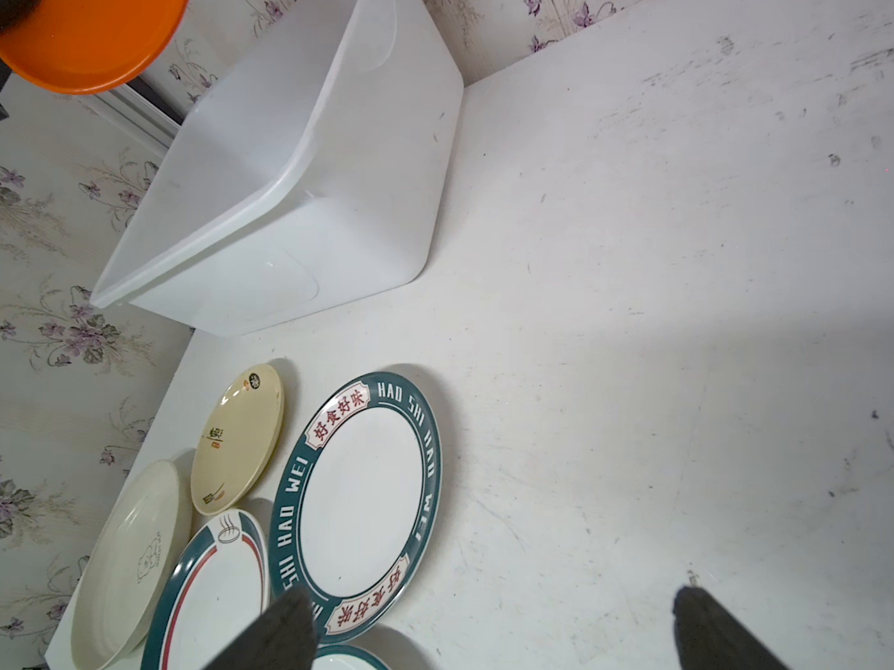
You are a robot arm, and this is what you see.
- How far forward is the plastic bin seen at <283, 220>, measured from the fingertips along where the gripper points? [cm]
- 26.1 cm in the pointing direction.
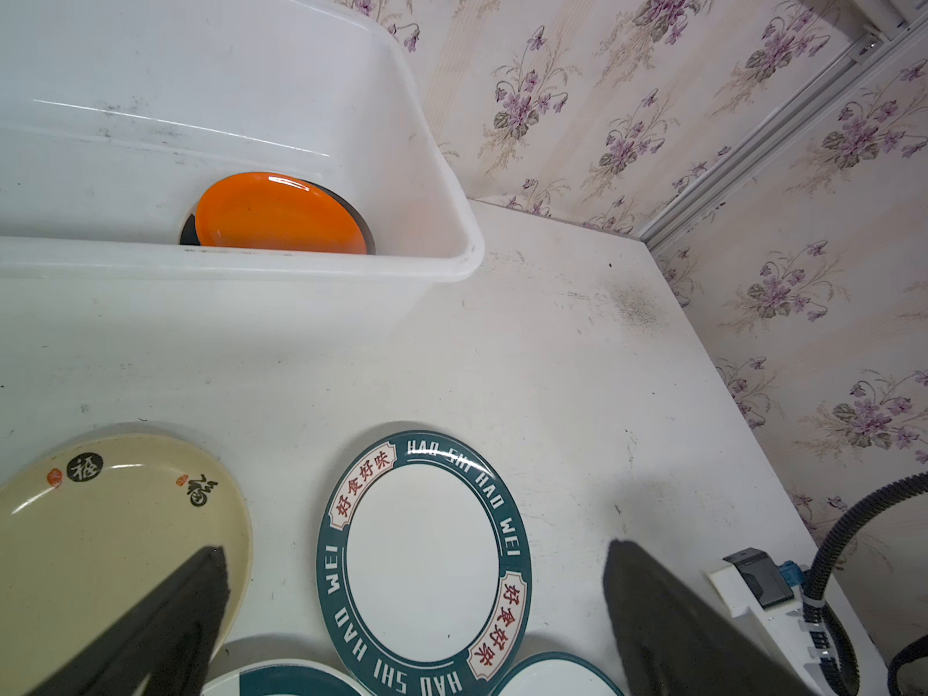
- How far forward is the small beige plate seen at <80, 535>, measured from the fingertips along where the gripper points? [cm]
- 9.7 cm in the pointing direction.
